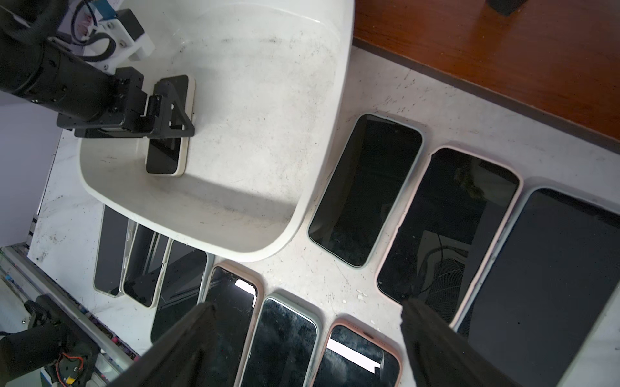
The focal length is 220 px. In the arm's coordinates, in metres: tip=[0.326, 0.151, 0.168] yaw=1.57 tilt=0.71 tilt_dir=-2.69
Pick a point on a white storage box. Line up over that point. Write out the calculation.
White storage box: at (263, 54)
Where the gripper would land: (355, 264)
Error right in the image ≈ -0.118 m
Error up in the image ≈ 0.256 m
Image right, in the arm's axes = (cos(yaw), sin(yaw)) = (cos(1.57), sin(1.57)) = (0.001, 1.000)
Image up, in the arm's axes = (-sin(yaw), cos(yaw)) = (-1.000, 0.001)
Move = error right × image right + error up × image up = -0.118 × (0.001, 1.000) + 0.256 × (-1.000, 0.001) = (-0.256, -0.118) m
Target = tip + move = (0.326, 0.151) + (-0.256, -0.118) = (0.070, 0.033) m
Distance to move = √((-0.256)² + (-0.118)²) = 0.282 m
Lined up already (within 0.02 m)? 0.282 ≥ 0.02, so no
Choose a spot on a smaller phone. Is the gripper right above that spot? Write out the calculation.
Smaller phone: at (360, 362)
Where the gripper would land: (355, 264)
Error right in the image ≈ 0.002 m
Error up in the image ≈ -0.089 m
Image right, in the arm's axes = (cos(yaw), sin(yaw)) = (cos(1.57), sin(1.57)) = (0.001, 1.000)
Image up, in the arm's axes = (-sin(yaw), cos(yaw)) = (-1.000, 0.001)
Move = error right × image right + error up × image up = 0.002 × (0.001, 1.000) + (-0.089) × (-1.000, 0.001) = (0.089, 0.002) m
Target = tip + move = (0.326, 0.151) + (0.089, 0.002) = (0.415, 0.153) m
Distance to move = √(0.089² + 0.002²) = 0.089 m
Lined up (within 0.02 m)? 0.089 ≥ 0.02, so no
